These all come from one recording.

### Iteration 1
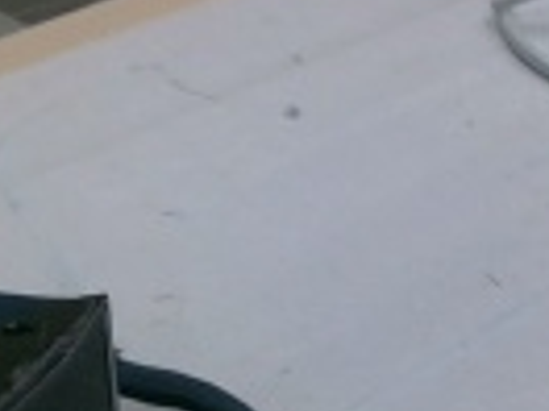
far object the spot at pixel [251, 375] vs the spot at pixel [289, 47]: The spot at pixel [289, 47].
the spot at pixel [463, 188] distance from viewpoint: 10.2 inches.

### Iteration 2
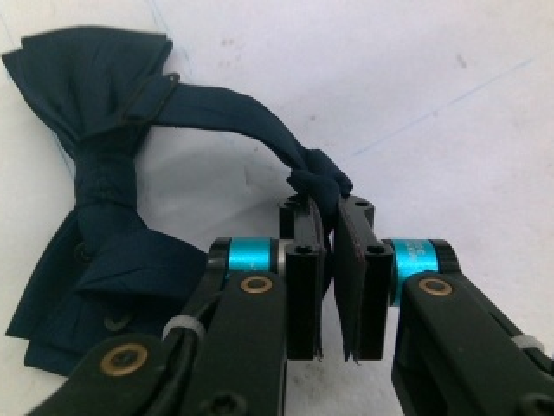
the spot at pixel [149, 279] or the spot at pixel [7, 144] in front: The spot at pixel [149, 279].
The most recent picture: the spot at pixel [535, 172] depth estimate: 4.9 inches.
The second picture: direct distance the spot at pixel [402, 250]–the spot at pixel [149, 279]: 2.3 inches.
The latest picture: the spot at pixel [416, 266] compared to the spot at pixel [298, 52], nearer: The spot at pixel [416, 266].
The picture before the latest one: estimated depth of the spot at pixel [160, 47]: 13.6 inches.
